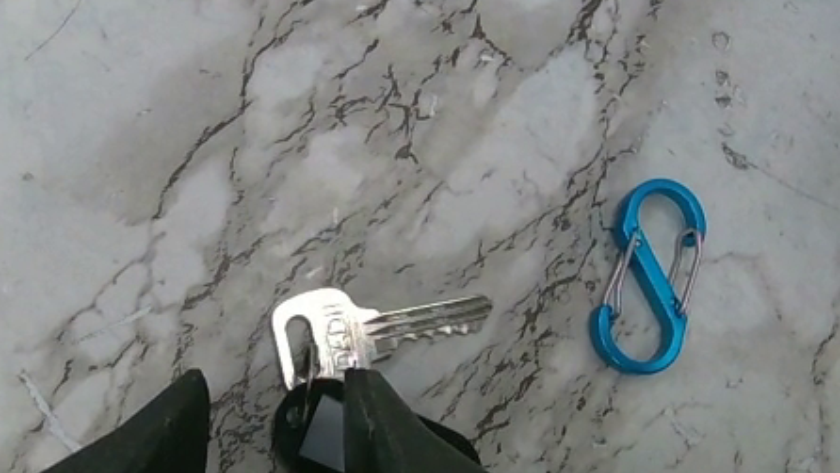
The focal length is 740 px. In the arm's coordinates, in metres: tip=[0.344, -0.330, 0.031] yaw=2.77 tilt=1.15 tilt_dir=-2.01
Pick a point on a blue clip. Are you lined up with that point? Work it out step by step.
Blue clip: at (671, 308)
Spot straight below the gripper: (268, 396)
Error right in the image: about 0.098 m
Error up in the image: about 0.022 m
Image right, in the arm's axes = (cos(yaw), sin(yaw)) = (cos(2.77), sin(2.77)) = (-0.932, 0.363)
Image up, in the arm's axes = (-sin(yaw), cos(yaw)) = (-0.363, -0.932)
Move = error right * image right + error up * image up = 0.098 * (-0.932, 0.363) + 0.022 * (-0.363, -0.932) = (-0.099, 0.015) m
Goal = tip + move = (0.344, -0.330) + (-0.099, 0.015) = (0.245, -0.315) m
Distance to move = sqrt((-0.099)^2 + 0.015^2) = 0.100 m
Lined up (within 0.02 m)? 0.100 >= 0.02, so no
